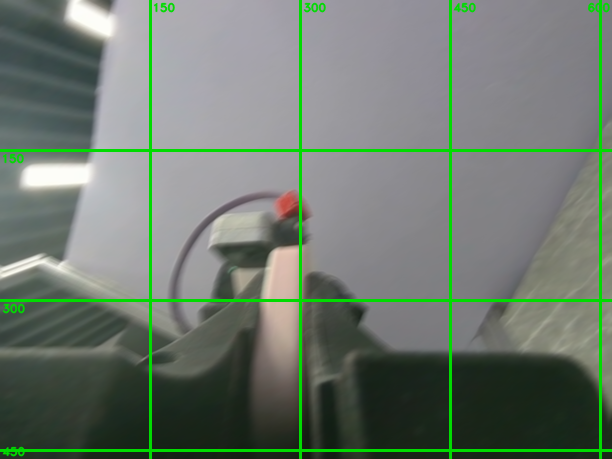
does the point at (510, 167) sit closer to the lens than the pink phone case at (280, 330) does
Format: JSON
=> {"answer": false}
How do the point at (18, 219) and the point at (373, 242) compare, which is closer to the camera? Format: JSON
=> {"answer": "point at (373, 242)"}
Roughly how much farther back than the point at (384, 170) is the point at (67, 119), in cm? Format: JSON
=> {"answer_cm": 165.1}
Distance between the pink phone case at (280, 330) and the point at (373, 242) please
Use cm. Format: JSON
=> {"answer_cm": 68.5}
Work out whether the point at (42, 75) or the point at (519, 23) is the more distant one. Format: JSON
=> {"answer": "point at (42, 75)"}
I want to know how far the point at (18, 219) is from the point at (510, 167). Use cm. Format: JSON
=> {"answer_cm": 260.4}
